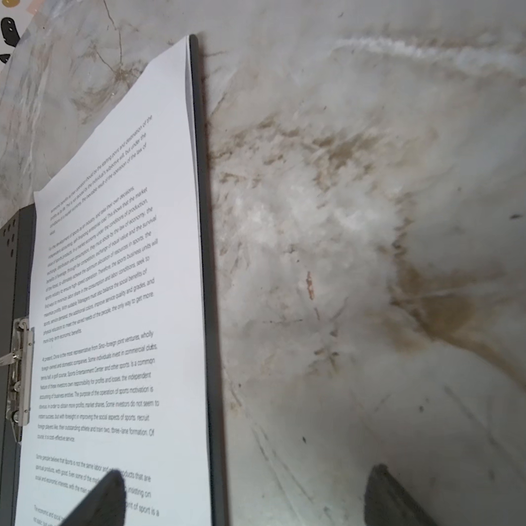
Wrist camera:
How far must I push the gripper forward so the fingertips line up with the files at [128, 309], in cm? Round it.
10
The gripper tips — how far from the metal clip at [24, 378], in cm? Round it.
25
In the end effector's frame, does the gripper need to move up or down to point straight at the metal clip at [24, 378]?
down
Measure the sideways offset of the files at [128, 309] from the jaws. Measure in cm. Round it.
left by 6
